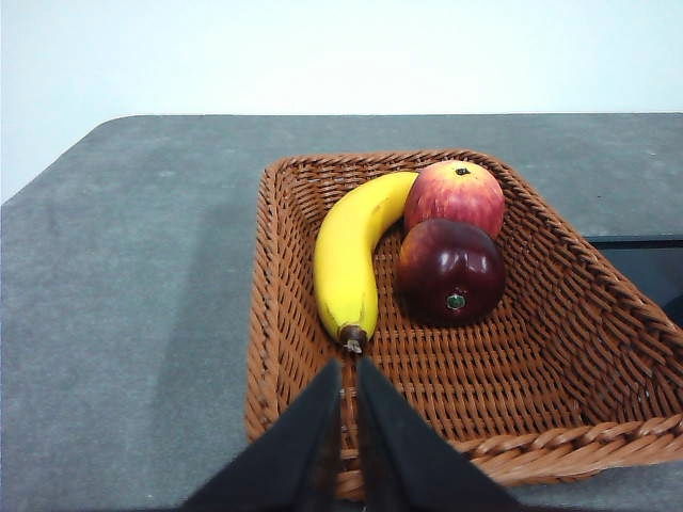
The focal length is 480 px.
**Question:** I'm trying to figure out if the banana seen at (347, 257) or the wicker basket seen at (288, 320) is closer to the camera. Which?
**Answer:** Of the banana seen at (347, 257) and the wicker basket seen at (288, 320), the lower depth value goes to the wicker basket.

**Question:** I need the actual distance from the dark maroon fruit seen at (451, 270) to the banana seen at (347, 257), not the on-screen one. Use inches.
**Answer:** The vector from the dark maroon fruit seen at (451, 270) to the banana seen at (347, 257) has a length of 2.5 in.

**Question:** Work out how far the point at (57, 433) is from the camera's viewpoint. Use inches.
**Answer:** The z-distance from the camera to the point at (57, 433) is 9.5 in.

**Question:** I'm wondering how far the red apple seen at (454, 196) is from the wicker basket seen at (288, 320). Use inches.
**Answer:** Measured in 3D, the distance from the wicker basket seen at (288, 320) to the red apple seen at (454, 196) is 5.6 in.

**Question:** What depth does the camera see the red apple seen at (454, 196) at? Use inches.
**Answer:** From where the picture was taken, the red apple seen at (454, 196) is about 12.6 in away.

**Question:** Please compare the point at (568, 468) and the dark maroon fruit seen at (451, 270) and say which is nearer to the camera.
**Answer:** Between the point at (568, 468) and the dark maroon fruit seen at (451, 270), the one more in the foreground is the point at (568, 468).

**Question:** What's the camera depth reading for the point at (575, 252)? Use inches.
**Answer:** The range from the camera to the point at (575, 252) is 11.1 in.

